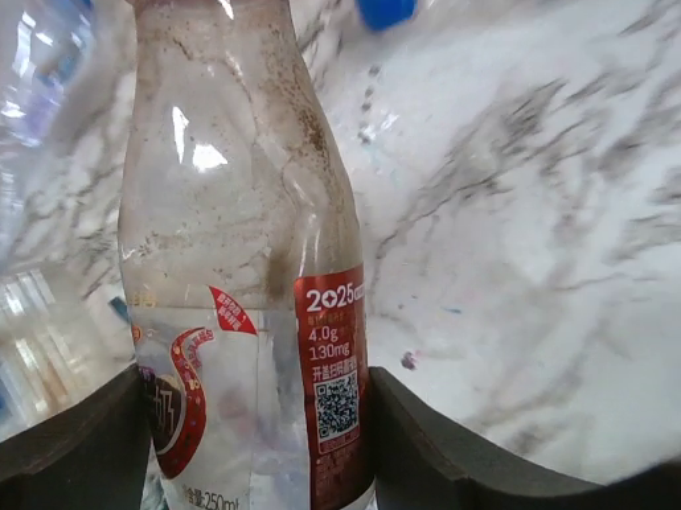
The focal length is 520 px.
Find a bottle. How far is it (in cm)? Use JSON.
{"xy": [241, 253], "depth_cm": 10.7}
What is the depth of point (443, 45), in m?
0.271
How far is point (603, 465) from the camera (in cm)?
28.8
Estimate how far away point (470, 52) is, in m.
0.272
